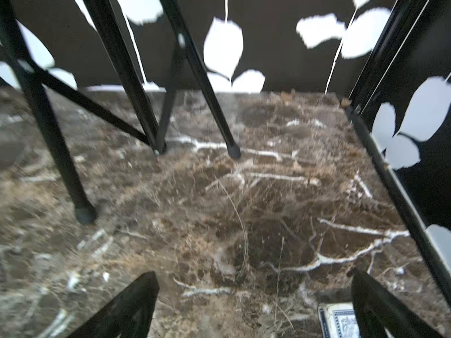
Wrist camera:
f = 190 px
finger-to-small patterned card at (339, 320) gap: 0.144 metres
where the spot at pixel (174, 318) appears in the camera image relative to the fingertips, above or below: below
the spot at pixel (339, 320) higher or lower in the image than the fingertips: lower
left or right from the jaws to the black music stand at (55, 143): left
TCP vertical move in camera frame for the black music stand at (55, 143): up
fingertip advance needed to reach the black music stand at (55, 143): 0.100 metres
